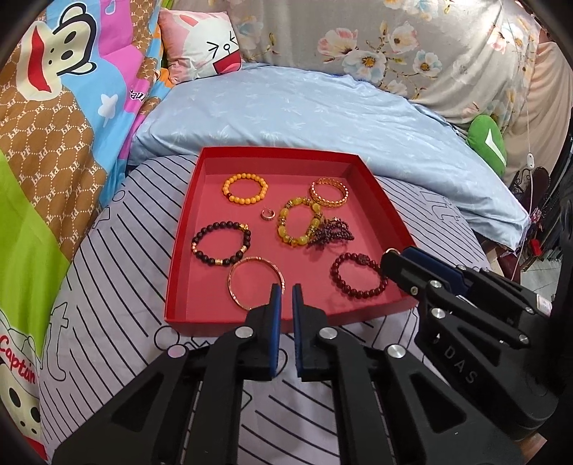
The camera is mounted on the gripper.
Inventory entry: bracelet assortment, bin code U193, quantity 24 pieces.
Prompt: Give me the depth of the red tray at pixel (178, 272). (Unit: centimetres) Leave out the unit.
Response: 17.3

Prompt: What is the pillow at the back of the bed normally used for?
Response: It is normally used to support a person's head while resting or sleeping.

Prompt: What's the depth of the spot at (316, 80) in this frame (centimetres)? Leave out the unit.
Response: 75.7

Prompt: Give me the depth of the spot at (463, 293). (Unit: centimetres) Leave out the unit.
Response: 10.4

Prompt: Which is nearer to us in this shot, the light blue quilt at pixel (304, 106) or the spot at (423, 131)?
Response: light blue quilt at pixel (304, 106)

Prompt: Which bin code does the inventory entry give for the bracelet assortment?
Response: The bracelet assortment has bin code U193.

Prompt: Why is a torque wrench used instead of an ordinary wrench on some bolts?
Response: It lets the user tighten a bolt to a set torque so that it is neither too loose nor too tight.

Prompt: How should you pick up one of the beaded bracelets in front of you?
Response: Gently, without stretching or snagging it.

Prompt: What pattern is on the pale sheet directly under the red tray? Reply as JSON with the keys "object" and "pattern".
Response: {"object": "sheet", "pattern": "dark stripes"}

